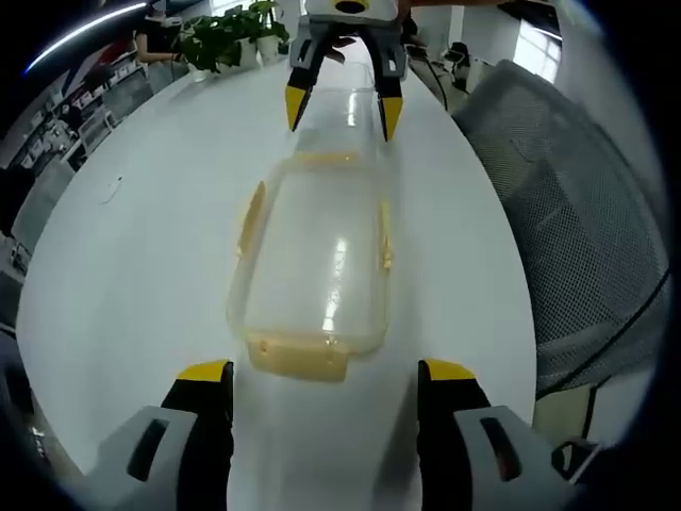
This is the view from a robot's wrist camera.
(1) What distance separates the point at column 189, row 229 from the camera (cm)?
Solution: 18.7 cm
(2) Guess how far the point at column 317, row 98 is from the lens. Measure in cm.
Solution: 31.4 cm
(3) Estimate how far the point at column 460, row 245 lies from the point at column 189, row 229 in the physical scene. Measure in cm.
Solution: 24.9 cm
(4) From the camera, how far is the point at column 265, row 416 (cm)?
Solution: 11.4 cm
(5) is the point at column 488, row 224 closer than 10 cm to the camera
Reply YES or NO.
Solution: NO
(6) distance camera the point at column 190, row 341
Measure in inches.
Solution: 5.4 in
